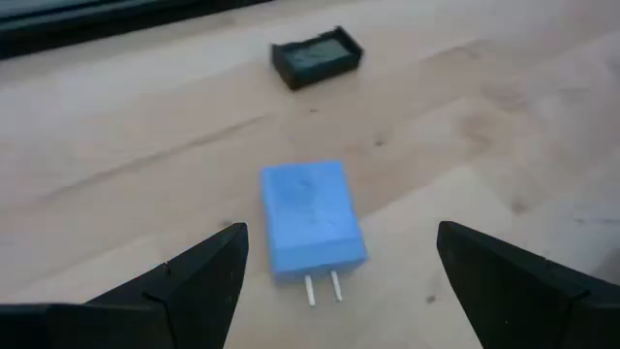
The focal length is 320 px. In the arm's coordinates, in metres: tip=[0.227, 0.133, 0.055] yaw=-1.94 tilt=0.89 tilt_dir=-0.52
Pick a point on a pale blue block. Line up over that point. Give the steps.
Pale blue block: at (312, 218)
Where the gripper would land: (315, 268)
Offset right in the picture ≈ -0.003 m
Offset up in the picture ≈ 0.024 m
Picture right, in the arm's axes = (cos(yaw), sin(yaw)) = (cos(-1.94), sin(-1.94)) = (-0.361, -0.933)
Picture up, in the arm's axes = (-sin(yaw), cos(yaw)) = (0.933, -0.361)
Move = offset right * picture right + offset up * picture up = -0.003 * (-0.361, -0.933) + 0.024 * (0.933, -0.361) = (0.023, -0.006) m
Goal = tip + move = (0.227, 0.133) + (0.023, -0.006) = (0.250, 0.127) m
Length of the move = sqrt(0.023^2 + (-0.006)^2) = 0.024 m
Lined up before moving (within 0.02 m)? 0.024 >= 0.02, so no
